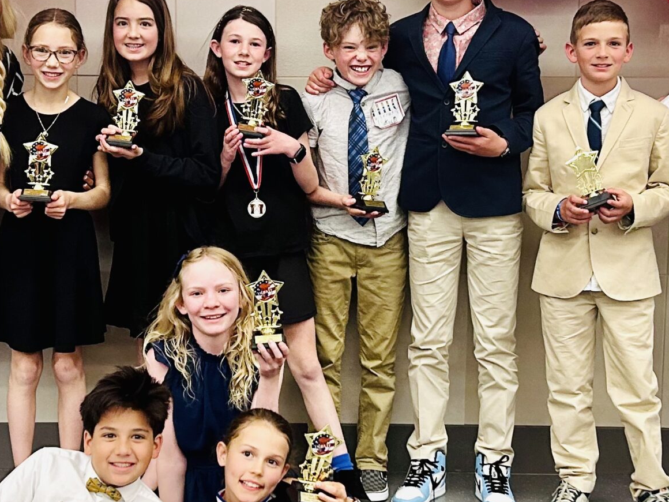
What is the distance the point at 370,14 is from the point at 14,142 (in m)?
1.25

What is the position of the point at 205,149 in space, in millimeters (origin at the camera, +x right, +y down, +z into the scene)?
(-428, -337, 3261)

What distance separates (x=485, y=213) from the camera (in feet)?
10.9

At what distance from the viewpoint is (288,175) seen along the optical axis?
131 inches

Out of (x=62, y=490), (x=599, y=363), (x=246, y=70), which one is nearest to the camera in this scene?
(x=62, y=490)

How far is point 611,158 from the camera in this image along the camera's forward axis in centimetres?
319

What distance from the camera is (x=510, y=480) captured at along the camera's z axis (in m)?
3.58

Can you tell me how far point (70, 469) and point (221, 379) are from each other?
517 millimetres

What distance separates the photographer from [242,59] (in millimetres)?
3218

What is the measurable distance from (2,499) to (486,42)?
6.67 ft

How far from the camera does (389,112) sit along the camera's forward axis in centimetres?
335

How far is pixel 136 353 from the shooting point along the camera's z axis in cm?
374

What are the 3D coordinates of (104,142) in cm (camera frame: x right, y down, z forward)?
(-73, -34, 314)

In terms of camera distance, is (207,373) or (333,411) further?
(333,411)

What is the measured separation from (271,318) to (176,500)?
0.59m

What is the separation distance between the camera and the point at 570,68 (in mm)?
3628

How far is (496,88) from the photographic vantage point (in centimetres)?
329

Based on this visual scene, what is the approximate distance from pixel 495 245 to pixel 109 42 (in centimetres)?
147

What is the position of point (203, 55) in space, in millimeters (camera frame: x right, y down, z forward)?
(-483, -723, 3641)

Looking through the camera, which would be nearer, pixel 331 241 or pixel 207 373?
pixel 207 373

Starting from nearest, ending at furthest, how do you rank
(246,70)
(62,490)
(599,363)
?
(62,490) → (246,70) → (599,363)

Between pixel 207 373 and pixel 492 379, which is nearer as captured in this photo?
pixel 207 373

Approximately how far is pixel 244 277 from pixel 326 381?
69 cm
